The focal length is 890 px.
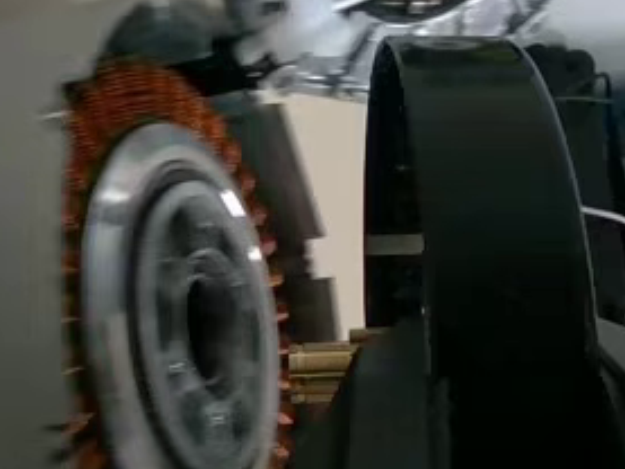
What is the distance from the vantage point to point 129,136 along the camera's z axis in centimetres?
12.0

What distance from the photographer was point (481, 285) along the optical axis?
0.08m

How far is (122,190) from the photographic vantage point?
0.380 feet

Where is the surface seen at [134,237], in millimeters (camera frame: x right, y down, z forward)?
(-22, 1, 116)

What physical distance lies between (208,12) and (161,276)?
43 mm

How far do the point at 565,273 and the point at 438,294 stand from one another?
0.01m

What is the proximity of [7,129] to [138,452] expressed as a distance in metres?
0.04

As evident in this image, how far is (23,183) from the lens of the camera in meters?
0.09

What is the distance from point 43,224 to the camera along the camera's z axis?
0.09 m

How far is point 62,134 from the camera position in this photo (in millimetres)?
93

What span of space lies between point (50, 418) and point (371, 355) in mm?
31

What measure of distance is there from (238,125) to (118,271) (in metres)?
0.05

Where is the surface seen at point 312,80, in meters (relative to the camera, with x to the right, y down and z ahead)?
(0.000, -0.028, 0.162)

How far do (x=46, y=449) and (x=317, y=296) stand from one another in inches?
3.53

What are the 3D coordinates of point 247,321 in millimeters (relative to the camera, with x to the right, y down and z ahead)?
(-10, 14, 146)

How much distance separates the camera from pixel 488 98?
0.09 meters

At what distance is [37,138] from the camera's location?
9.4cm

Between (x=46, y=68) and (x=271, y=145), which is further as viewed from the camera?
(x=271, y=145)

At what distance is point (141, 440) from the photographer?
4.29 inches
